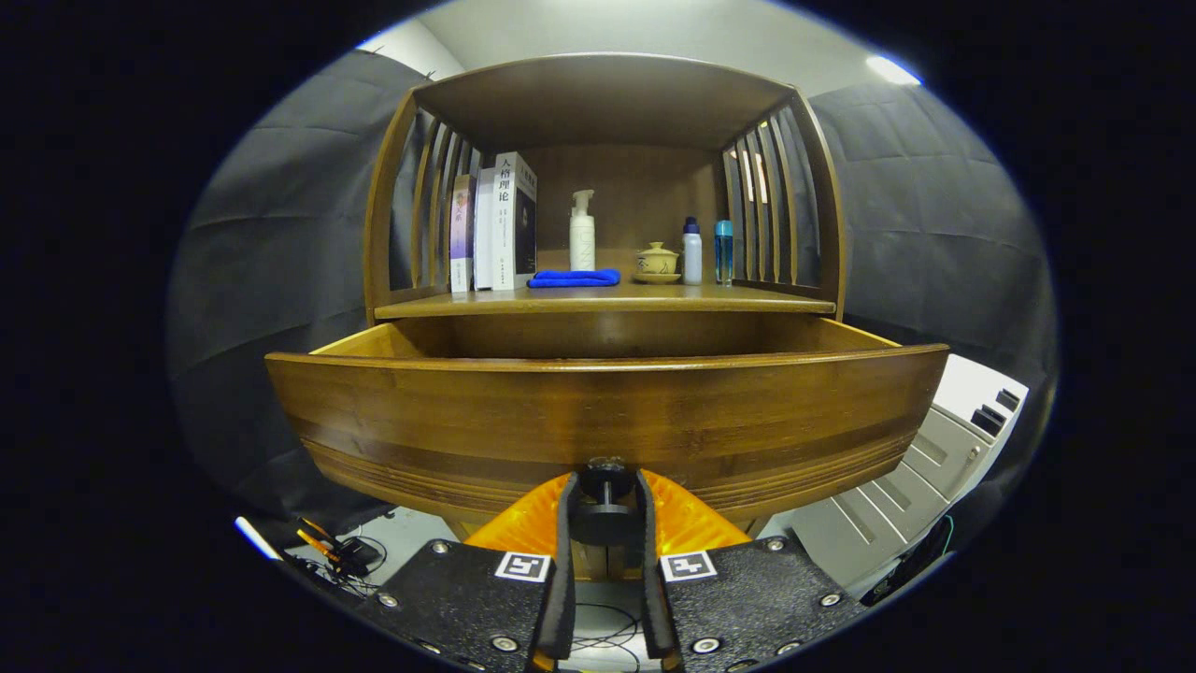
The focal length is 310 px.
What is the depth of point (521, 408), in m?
0.141
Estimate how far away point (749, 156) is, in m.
0.408
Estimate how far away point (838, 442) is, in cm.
15.0
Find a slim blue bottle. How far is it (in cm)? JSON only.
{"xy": [724, 253], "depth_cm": 52.4}
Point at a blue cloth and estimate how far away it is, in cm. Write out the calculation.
Location: (549, 279)
Opposite edges: (530, 279), (619, 277)
Size in the image = sqrt((619 - 530)**2 + (279 - 277)**2) = 89 px
Actual size ~ 14.3 cm
Depth = focal length * actual size / size in the image = 310 * 14.3 / 89 = 49.8 cm
